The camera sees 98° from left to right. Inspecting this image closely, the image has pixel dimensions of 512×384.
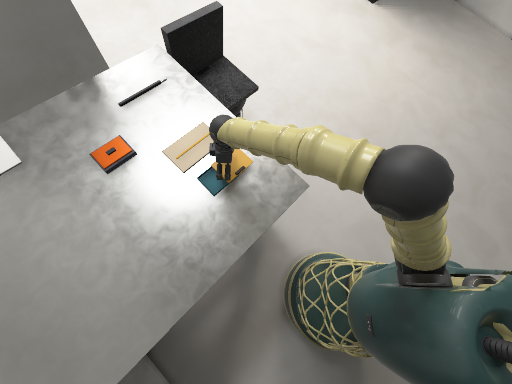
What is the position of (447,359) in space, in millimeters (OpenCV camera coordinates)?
(435, 381, 503)

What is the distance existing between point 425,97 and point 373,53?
0.733 meters

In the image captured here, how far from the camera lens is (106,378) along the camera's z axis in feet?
2.108

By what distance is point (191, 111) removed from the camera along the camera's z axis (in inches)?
38.42

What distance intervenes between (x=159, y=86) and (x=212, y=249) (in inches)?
30.03

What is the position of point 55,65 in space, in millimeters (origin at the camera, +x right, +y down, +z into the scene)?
(-1165, -735, 1285)

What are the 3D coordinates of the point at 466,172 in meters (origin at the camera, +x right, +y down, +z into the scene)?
(1.975, -0.183, 2.075)

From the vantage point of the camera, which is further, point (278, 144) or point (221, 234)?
point (221, 234)

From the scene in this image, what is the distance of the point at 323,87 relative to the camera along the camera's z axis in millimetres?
2181

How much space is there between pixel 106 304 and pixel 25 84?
1381mm

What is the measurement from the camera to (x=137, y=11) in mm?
2176

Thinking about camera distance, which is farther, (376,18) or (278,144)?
(376,18)

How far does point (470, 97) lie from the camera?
242.6cm

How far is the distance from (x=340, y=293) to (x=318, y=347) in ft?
1.355

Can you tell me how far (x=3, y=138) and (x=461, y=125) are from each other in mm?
3408

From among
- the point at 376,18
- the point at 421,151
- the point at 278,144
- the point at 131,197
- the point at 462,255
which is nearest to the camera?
the point at 421,151

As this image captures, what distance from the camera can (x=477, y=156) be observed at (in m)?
2.159

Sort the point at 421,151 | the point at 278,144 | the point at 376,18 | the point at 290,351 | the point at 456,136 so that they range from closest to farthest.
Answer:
1. the point at 421,151
2. the point at 278,144
3. the point at 290,351
4. the point at 456,136
5. the point at 376,18

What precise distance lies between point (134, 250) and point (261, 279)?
3.193 ft

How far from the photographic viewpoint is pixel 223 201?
2.829ft

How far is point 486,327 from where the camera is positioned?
541mm

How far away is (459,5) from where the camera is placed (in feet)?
9.862

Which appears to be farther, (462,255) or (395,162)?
(462,255)
